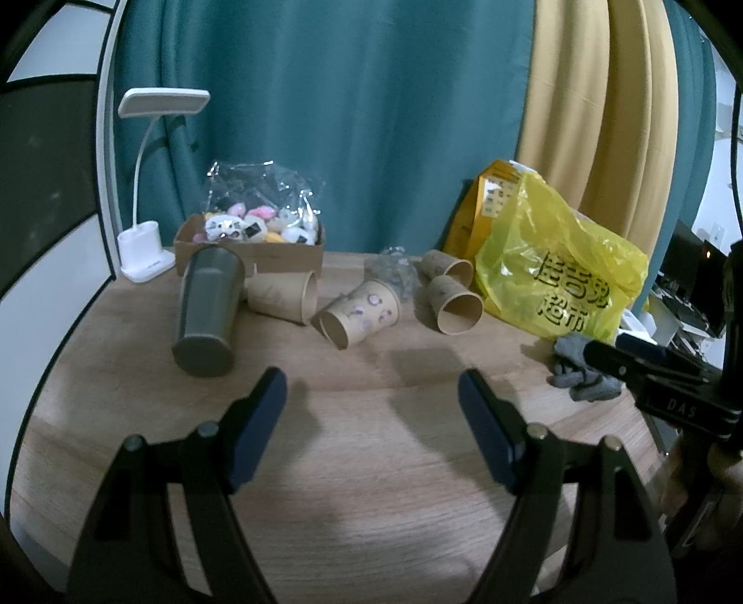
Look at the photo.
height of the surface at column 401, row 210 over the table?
10.4 centimeters
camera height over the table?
24.9 centimeters
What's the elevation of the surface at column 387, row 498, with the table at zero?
0.0 centimeters
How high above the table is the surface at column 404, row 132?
26.3 centimeters
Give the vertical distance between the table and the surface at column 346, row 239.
2.0 centimeters
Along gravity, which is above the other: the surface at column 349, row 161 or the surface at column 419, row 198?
the surface at column 349, row 161
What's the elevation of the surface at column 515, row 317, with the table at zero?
1.9 centimeters
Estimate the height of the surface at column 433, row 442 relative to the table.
0.0 centimeters
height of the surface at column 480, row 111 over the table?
34.9 centimeters
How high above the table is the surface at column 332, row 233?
3.2 centimeters
